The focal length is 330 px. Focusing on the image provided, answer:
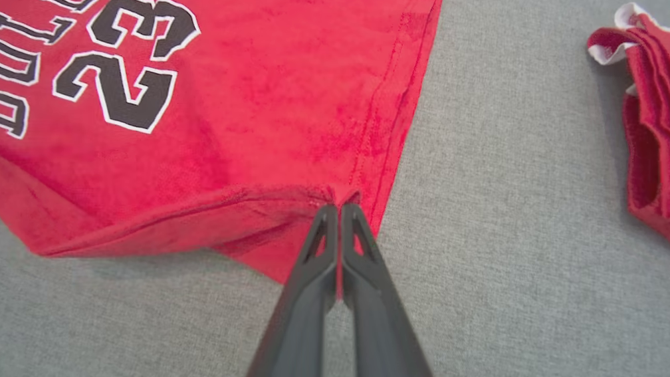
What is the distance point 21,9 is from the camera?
0.727ft

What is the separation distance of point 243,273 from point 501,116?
0.184 meters

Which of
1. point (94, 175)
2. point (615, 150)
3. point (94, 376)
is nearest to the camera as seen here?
point (94, 376)

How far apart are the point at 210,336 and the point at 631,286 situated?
9.03 inches

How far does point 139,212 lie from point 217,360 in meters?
0.091

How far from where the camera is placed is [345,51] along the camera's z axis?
8.62 inches

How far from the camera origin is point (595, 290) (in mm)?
177

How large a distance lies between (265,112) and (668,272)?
251 mm

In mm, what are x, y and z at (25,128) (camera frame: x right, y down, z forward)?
(-192, -37, 192)

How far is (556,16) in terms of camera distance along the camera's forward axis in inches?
9.81

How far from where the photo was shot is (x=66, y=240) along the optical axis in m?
0.171

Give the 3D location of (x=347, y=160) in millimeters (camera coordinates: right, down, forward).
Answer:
(7, -16, 190)

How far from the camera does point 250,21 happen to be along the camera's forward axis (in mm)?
224

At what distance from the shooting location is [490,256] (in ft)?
0.592

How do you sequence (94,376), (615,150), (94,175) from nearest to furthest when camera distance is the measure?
(94,376), (94,175), (615,150)

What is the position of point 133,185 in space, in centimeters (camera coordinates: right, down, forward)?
(-11.6, -0.2, 18.5)

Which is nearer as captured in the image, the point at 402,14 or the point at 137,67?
the point at 137,67

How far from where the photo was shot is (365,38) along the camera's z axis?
0.224m

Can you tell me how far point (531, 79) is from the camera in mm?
223

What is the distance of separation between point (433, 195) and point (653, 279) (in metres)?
0.131

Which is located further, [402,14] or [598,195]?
[402,14]

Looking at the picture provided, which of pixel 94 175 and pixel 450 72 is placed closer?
pixel 94 175

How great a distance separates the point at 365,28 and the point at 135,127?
0.164 metres
